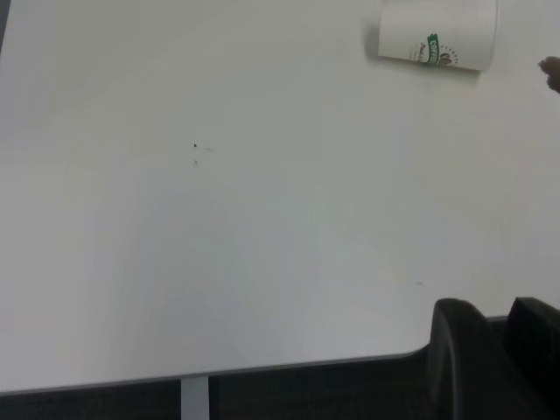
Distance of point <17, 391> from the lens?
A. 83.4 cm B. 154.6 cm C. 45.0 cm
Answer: C.
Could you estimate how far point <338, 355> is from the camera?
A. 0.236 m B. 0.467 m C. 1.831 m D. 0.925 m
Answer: B.
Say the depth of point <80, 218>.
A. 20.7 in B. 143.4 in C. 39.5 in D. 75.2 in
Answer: A.
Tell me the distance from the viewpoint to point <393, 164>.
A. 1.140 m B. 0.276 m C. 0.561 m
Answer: C.
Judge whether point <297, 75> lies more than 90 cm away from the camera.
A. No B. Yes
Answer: A.
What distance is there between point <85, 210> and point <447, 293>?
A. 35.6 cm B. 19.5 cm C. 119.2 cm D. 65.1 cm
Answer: A.
